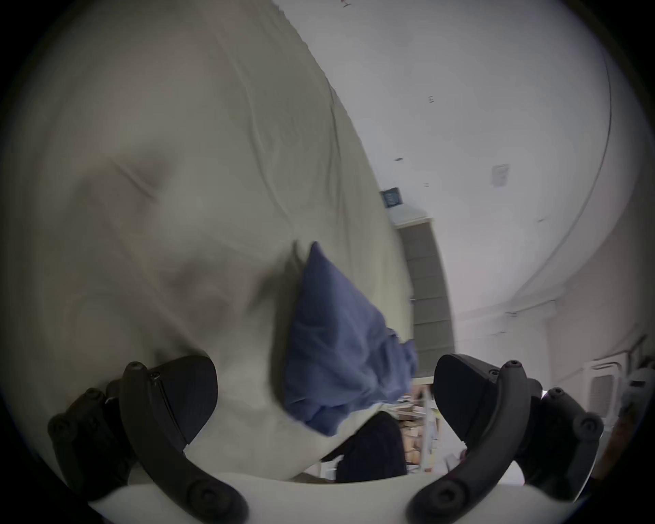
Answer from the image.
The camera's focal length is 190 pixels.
In terms of distance to the camera, which is greater: the surface at (477, 217) or the surface at (207, 144)? Answer in a sentence.
=> Between the surface at (477, 217) and the surface at (207, 144), the object deeper in the scene is the surface at (477, 217).
Need to know the nearer one: the surface at (406, 212) or the surface at (353, 99). Answer in a sentence.
=> The surface at (406, 212) and the surface at (353, 99) differ in depth, and the closer of them is the surface at (353, 99).
Estimate depth: the surface at (191, 153). Give it in centimeters. Answer in a sentence.
=> From where the picture was taken, the surface at (191, 153) is about 9.0 cm away.
Would you say the surface at (409, 168) sits under 60 cm away from the camera?
=> No
Report the point-to-point distance between the surface at (477, 217) and the surface at (410, 241). Give it in centimeters. Answer in a sentence.
=> The surface at (477, 217) and the surface at (410, 241) are 72.2 cm apart.
